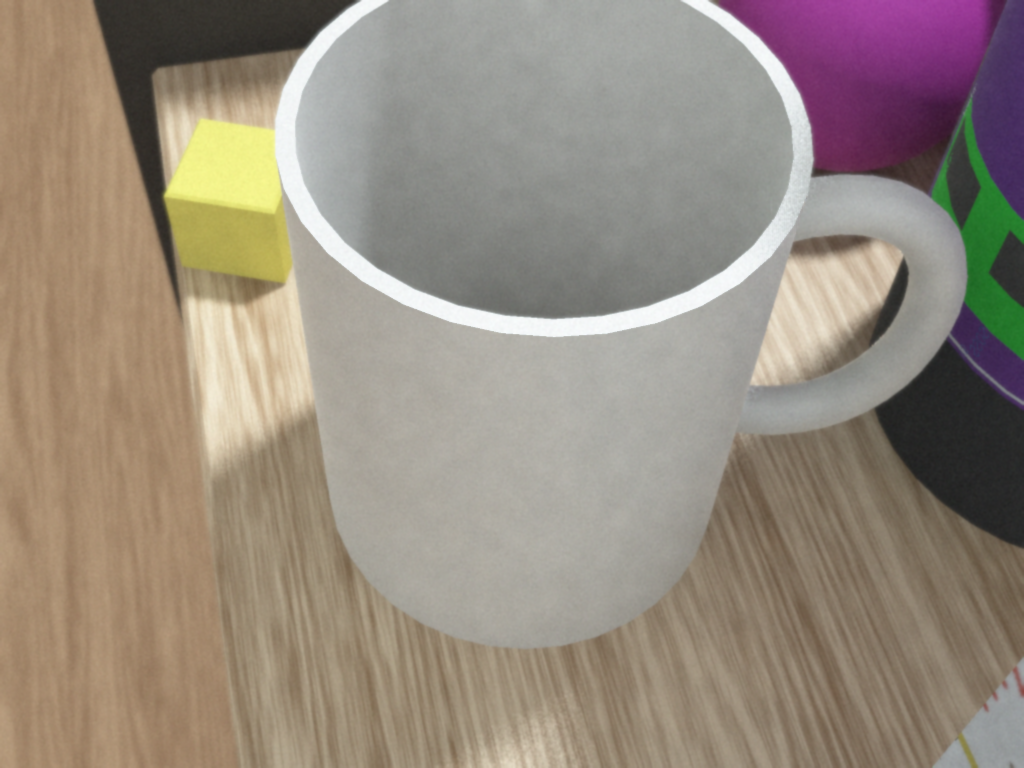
The block seen at 230,203 is it farther from camera than the spot at pixel 122,344? -> no
Is it more than 50 centimetres from the camera to the spot at pixel 545,709? -> no
Which of the spot at pixel 640,526 or the spot at pixel 968,87 is the shorter distance from the camera? -> the spot at pixel 640,526
I'm trying to tell which is farther from the camera, the mug seen at 561,218 or the spot at pixel 693,325. -> the mug seen at 561,218
Give the depth of the spot at pixel 977,432 relative to the camera. [cm] -> approximately 26 centimetres
Based on this photo, what's the distance between the block seen at 230,203 and the mug seen at 561,218? [cm] -> approximately 8 centimetres
How much distance separates the camera from the spot at pixel 966,16? [cm] -> approximately 29 centimetres
